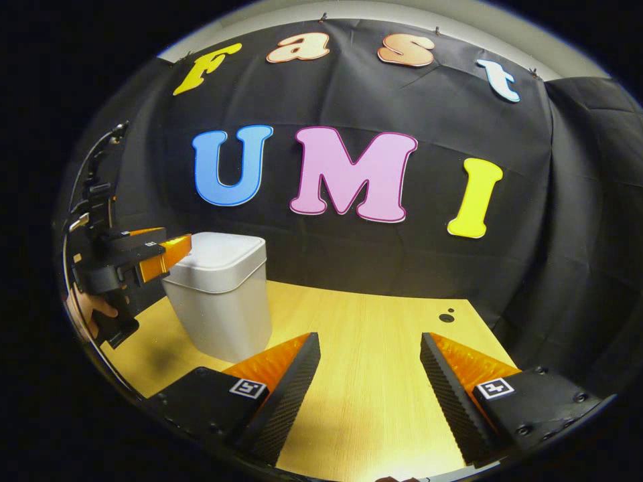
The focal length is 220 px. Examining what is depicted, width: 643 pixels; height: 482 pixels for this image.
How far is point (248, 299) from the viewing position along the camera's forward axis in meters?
0.396

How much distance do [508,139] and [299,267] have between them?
3.072 ft

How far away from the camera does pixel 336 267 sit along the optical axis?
0.747 m

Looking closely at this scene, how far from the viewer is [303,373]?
103mm

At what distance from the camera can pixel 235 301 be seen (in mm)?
349

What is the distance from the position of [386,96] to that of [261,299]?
28.30 inches

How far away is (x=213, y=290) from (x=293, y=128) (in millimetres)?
539

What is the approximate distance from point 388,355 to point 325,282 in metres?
0.396

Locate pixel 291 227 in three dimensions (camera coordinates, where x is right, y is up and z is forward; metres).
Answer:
(-0.101, 0.048, 0.700)

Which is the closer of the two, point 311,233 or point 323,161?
point 323,161

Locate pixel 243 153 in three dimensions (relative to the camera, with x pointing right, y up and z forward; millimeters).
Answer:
(-264, 314, 609)

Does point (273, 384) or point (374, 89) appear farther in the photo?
point (374, 89)

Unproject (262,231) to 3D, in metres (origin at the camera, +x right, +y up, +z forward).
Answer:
(-0.207, 0.036, 0.726)

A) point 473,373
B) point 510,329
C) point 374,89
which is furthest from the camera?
point 510,329

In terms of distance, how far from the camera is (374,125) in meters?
0.524

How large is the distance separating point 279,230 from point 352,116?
468 millimetres

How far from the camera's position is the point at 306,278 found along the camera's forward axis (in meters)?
0.800

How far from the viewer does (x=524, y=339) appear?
496mm

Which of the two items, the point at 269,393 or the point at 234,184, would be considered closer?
the point at 269,393

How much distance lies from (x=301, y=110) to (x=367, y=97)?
20.0 centimetres

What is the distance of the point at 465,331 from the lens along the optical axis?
523 millimetres

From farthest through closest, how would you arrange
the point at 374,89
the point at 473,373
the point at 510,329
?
the point at 510,329 → the point at 374,89 → the point at 473,373

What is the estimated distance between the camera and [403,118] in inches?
19.72
